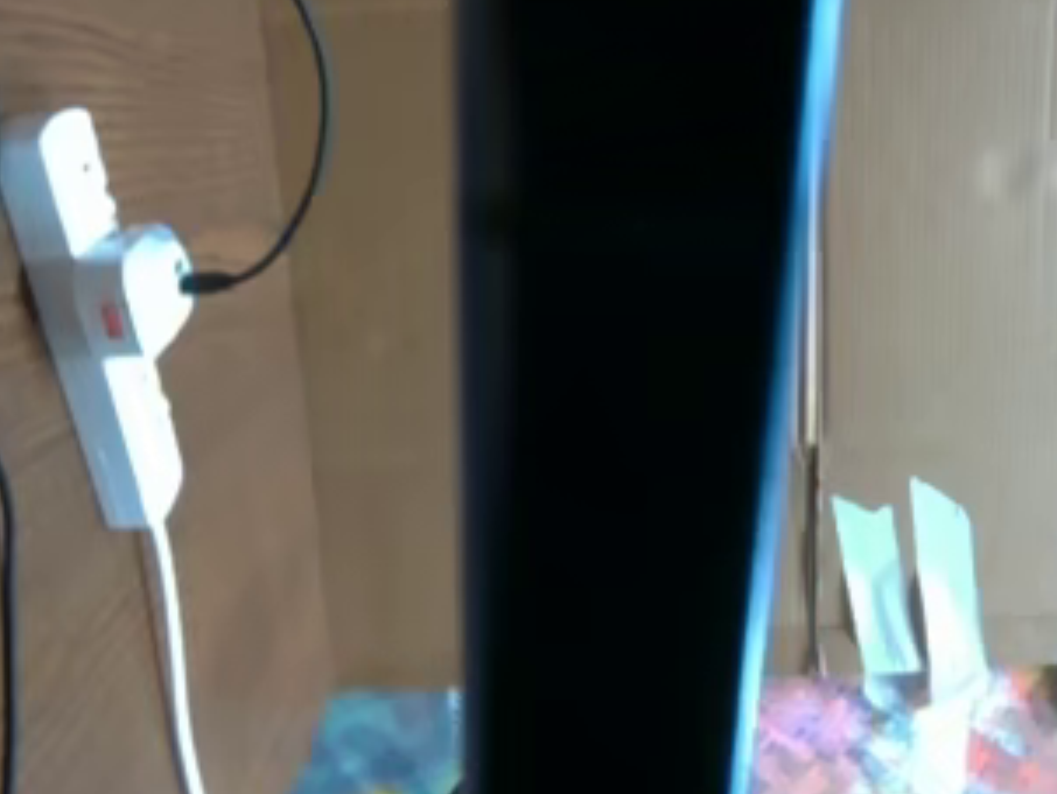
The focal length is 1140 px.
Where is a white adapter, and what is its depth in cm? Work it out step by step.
Location: (103, 271)
Endpoints: (46, 337), (183, 294)
Span in pixels = √((183 − 46)² + (337 − 294)²) = 144 px
Real span ≈ 6.4 cm
Depth = focal length × real span ÷ span in pixels = 1140 × 6.4 ÷ 144 = 50.7 cm
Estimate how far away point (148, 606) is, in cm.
62.2
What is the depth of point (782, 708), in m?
1.074
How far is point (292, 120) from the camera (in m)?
0.936
